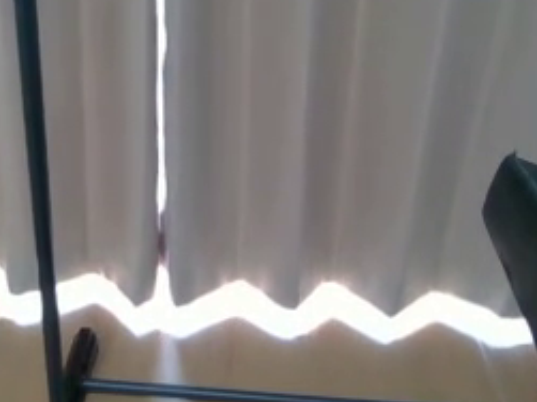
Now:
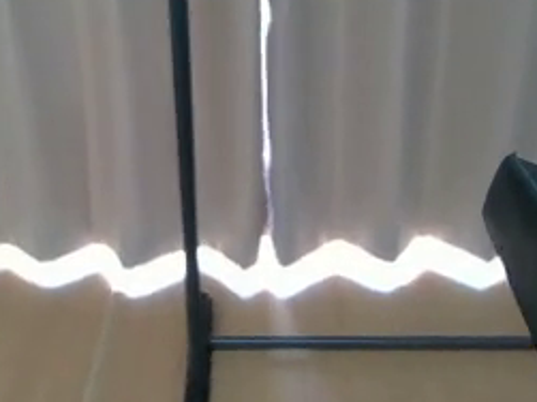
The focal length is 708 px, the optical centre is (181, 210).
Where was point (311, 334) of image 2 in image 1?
[192, 384]
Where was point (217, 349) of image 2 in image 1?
[90, 393]
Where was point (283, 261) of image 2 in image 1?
[178, 300]
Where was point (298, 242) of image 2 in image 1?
[195, 281]
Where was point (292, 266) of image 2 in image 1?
[188, 305]
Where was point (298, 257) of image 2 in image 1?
[195, 297]
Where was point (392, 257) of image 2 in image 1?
[293, 304]
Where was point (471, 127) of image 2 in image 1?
[380, 175]
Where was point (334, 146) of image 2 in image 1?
[237, 183]
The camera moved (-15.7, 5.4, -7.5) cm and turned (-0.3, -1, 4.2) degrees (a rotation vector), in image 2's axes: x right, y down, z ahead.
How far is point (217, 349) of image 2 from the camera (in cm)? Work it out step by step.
Same point in image 1: (90, 393)
Lens distortion: small
Without the rotation = (90, 393) rotated by (0.3, 1, -4.2) degrees = (116, 394)
Shift in x = 116 - 217 = -101 px
Pixels from centre = 116 - 181 = -65 px
Depth = (focal length * move right - pixels from centre * move ahead) / shift = (708 * (-15.7) - (-65) * (-7.5)) / (-101) = (-11115.6 - 487.5) / (-101) = -11603.1 / (-101) = 114.9 cm
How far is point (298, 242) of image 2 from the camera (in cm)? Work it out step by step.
Same point in image 1: (195, 281)
Lens distortion: small
Without the rotation = (195, 281) rotated by (0.3, 1, -4.2) degrees = (212, 276)
Shift in x = 212 - 298 = -86 px
Pixels from centre = 212 - 181 = 31 px
Depth = (focal length * move right - pixels from centre * move ahead) / shift = (708 * (-15.7) - 31 * (-7.5)) / (-86) = (-11115.6 - (-232.5)) / (-86) = -10883.1 / (-86) = 126.5 cm
